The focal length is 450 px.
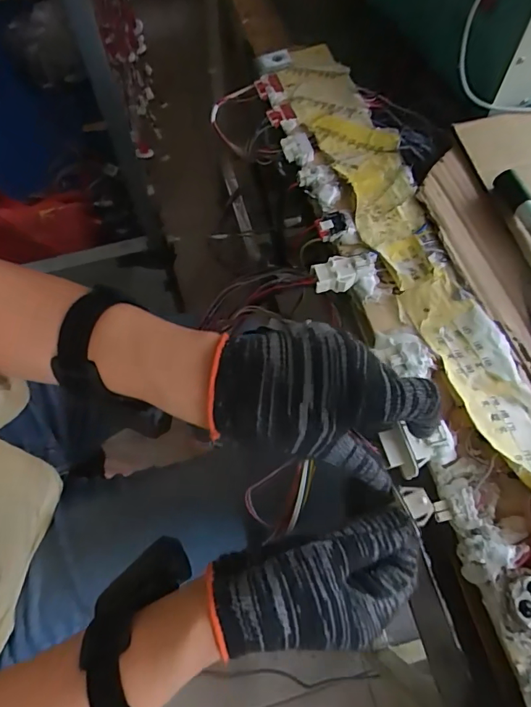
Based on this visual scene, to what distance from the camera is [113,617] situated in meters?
0.29

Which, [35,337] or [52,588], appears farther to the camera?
[52,588]

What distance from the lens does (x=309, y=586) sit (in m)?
0.25

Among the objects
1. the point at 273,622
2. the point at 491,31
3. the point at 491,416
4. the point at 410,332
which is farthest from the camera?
the point at 491,31

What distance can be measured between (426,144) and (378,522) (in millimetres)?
363

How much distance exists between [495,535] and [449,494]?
0.03 metres

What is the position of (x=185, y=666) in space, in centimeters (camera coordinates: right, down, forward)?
(-4.4, 17.3, 24.9)

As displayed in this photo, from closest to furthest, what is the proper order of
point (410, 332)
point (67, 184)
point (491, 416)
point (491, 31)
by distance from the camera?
point (491, 416)
point (410, 332)
point (491, 31)
point (67, 184)

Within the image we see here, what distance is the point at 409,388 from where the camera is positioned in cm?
24.0

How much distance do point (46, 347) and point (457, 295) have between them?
296 millimetres

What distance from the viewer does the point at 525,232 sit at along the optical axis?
0.38 m

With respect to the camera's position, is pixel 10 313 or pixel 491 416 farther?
pixel 491 416

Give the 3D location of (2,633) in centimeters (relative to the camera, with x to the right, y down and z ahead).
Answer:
(-23.1, 24.6, 39.4)

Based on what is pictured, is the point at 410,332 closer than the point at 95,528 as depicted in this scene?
Yes

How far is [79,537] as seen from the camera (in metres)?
0.43

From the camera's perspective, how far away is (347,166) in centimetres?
41.3

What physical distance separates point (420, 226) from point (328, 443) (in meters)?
0.22

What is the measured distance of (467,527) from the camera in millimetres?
278

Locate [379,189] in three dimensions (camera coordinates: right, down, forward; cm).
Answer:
(10.0, -14.5, 39.7)

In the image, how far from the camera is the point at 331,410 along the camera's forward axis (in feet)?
0.80

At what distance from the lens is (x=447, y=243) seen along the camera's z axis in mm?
370

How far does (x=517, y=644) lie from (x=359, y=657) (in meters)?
0.72

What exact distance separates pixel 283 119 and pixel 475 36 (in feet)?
0.60
